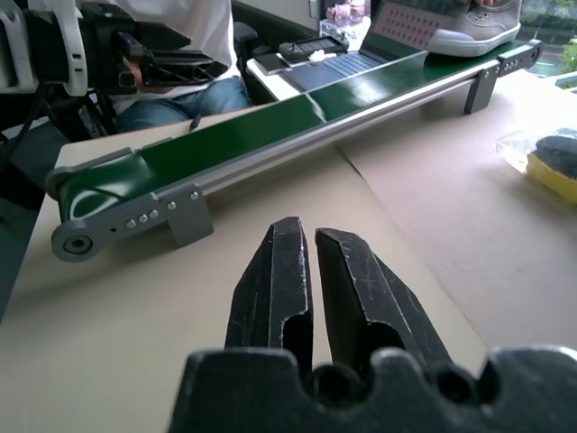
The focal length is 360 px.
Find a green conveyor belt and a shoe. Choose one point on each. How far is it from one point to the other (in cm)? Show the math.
Green conveyor belt: pixel (105, 185), depth: about 31.7 cm
Shoe: pixel (485, 27), depth: about 47.4 cm
Offset across the image: about 48.1 cm
Depth offset = 47.4 - 31.7 = 15.7 cm
Distance = sqrt(offset across the image^2 + depth offset^2) = sqrt(48.1^2 + 15.7^2) = 50.6 cm
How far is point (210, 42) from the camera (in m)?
0.812
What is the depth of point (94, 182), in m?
0.319
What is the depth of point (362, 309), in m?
0.066
